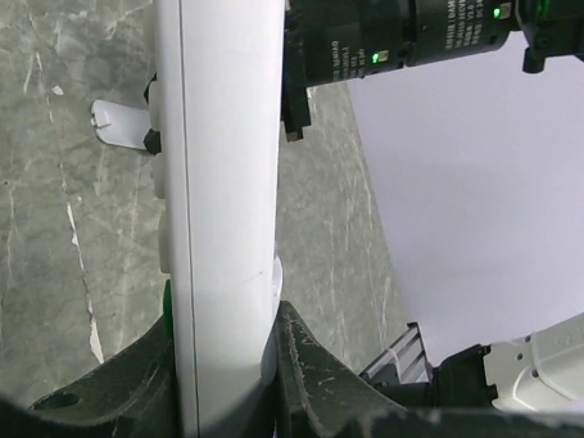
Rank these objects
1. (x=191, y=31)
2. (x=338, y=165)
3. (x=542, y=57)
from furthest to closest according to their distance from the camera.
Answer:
1. (x=338, y=165)
2. (x=542, y=57)
3. (x=191, y=31)

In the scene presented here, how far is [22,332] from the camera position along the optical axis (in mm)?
215

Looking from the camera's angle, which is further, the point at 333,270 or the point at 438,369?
the point at 333,270

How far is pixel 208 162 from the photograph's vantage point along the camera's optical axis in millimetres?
73

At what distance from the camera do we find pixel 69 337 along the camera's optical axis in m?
0.236

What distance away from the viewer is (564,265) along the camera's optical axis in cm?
73.5

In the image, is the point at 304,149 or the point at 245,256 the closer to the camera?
the point at 245,256

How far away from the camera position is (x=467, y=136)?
30.88 inches

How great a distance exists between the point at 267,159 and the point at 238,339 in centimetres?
3.2

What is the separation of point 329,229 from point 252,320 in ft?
1.646

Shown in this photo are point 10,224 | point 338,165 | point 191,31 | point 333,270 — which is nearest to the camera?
point 191,31

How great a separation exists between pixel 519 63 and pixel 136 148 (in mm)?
635

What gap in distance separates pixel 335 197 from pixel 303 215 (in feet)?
0.370

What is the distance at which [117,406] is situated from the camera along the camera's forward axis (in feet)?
0.231

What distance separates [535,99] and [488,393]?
46.9cm

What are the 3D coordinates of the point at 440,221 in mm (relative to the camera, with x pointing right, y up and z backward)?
(232, -5, -802)

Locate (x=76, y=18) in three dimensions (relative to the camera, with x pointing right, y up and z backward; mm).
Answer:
(-130, 121, -301)

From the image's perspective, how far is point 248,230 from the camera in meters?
0.080

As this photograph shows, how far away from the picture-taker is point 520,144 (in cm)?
75.5

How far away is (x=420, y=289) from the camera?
32.18 inches

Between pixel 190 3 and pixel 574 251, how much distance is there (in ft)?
2.570

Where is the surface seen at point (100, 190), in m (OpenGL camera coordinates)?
(-0.109, 0.016, -0.281)

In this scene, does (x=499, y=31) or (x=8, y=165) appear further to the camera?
(x=499, y=31)
